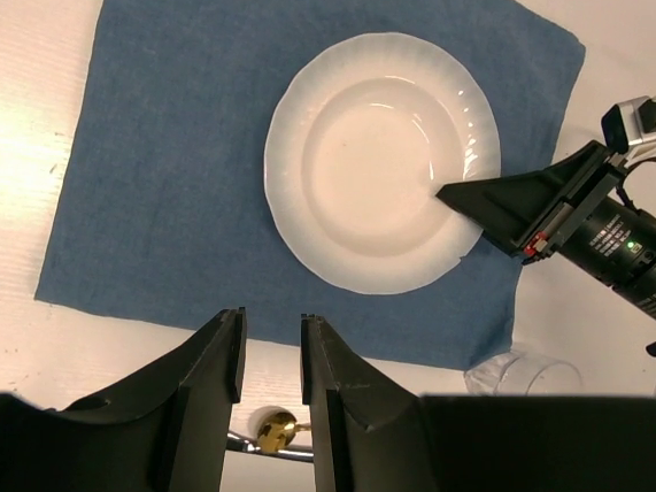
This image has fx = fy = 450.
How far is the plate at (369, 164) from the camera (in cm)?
36.4
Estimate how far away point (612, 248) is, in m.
0.341
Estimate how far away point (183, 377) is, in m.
0.091
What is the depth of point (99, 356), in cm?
36.4
